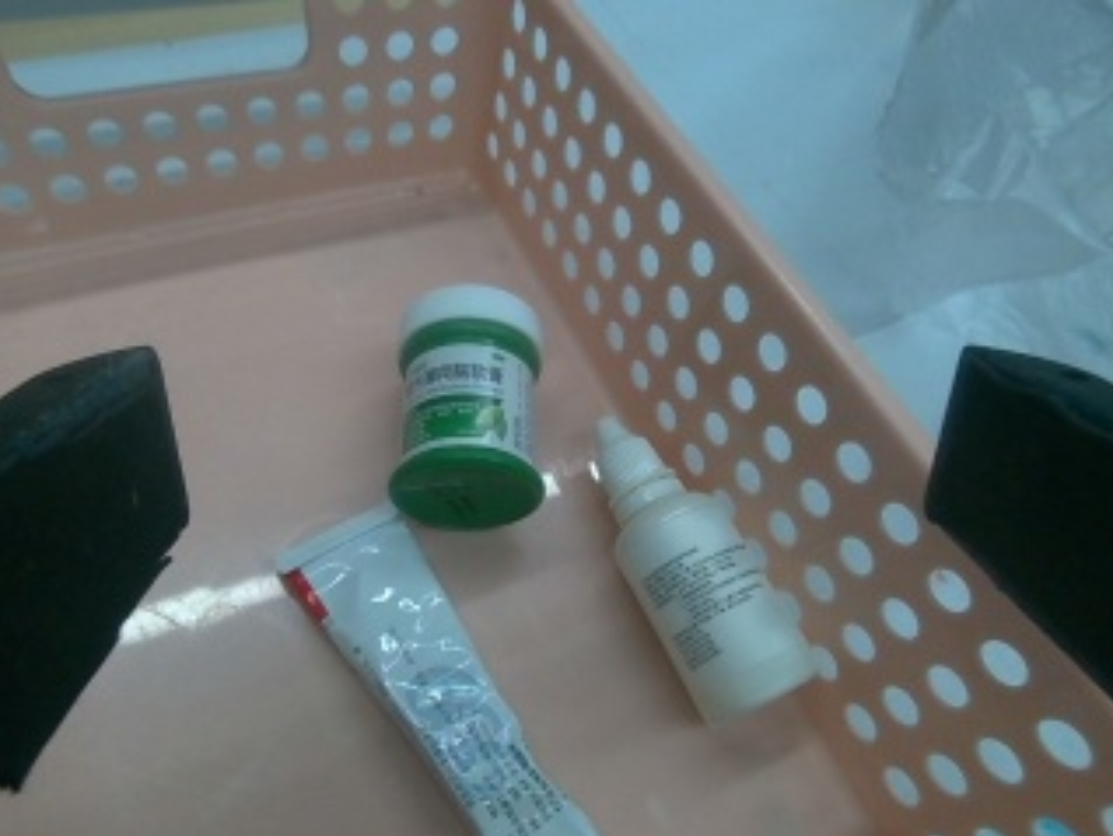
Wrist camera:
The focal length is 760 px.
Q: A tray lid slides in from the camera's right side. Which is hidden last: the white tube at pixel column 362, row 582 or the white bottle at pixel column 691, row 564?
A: The white tube
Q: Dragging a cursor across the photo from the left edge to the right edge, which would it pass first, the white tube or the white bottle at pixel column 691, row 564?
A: The white tube
